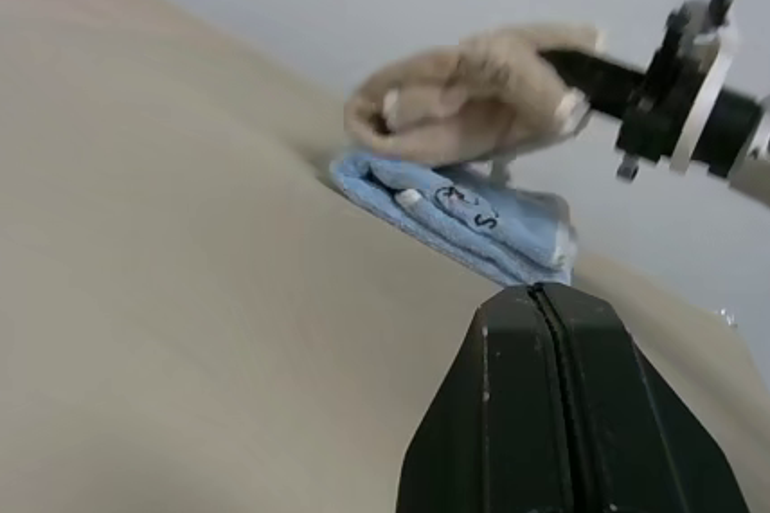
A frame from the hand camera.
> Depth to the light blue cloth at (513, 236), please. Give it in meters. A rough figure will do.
About 0.42 m
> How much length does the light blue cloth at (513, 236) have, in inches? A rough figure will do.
About 6 in
